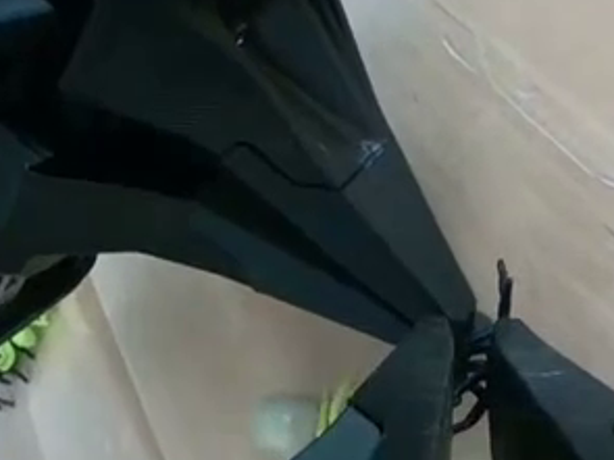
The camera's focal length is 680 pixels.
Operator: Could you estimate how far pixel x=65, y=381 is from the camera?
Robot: 22 centimeters
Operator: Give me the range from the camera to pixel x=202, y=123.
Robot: 11 centimeters
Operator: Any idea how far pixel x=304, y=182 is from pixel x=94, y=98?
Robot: 3 centimeters
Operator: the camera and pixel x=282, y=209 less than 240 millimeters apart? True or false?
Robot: true
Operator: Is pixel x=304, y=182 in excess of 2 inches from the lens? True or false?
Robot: true
